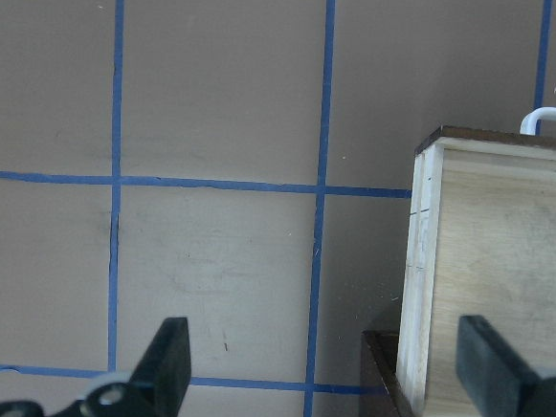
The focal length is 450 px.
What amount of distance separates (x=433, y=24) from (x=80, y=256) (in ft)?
1.604

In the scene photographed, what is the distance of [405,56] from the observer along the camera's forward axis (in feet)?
1.652

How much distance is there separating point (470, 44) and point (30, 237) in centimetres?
55.7

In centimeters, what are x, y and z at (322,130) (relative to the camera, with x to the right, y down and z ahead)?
(5.1, -9.0, 51.3)

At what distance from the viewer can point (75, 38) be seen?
52.0 centimetres

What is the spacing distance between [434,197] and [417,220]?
1.43 inches

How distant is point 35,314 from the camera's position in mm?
544

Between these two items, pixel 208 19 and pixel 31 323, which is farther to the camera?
pixel 31 323

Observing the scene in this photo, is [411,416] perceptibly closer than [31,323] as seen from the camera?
Yes

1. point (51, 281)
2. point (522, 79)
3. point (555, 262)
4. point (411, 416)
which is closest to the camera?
point (411, 416)

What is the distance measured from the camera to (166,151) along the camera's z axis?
524mm

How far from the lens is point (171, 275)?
0.533 meters

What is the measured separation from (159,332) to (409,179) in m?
0.428

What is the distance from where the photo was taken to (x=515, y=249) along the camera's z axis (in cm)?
40.3

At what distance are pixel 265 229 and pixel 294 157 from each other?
3.54 inches

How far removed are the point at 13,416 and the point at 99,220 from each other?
0.468m

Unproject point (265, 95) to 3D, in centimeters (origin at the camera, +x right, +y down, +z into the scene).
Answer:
(-1.4, -13.0, 51.4)

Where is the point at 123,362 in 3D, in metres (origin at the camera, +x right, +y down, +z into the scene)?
(-0.185, 0.185, 0.542)

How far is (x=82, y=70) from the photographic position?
0.522 meters

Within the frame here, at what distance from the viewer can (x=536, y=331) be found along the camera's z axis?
1.295 feet

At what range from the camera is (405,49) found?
0.503 m

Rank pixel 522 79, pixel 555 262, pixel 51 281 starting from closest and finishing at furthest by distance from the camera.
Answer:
pixel 555 262, pixel 522 79, pixel 51 281

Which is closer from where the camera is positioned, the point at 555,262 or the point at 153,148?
the point at 555,262
